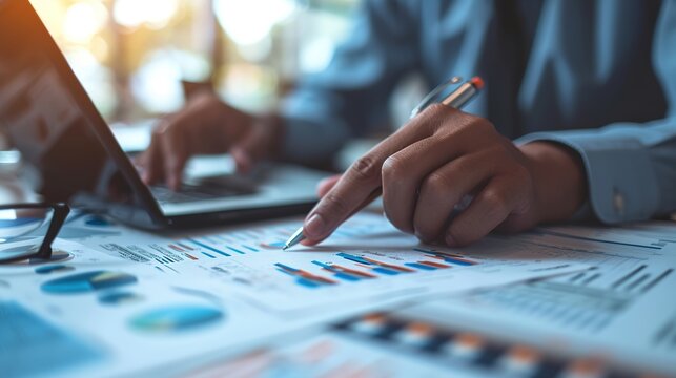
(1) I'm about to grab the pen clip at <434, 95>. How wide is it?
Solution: 0.4 cm
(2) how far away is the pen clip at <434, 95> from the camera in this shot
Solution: 40.0 cm
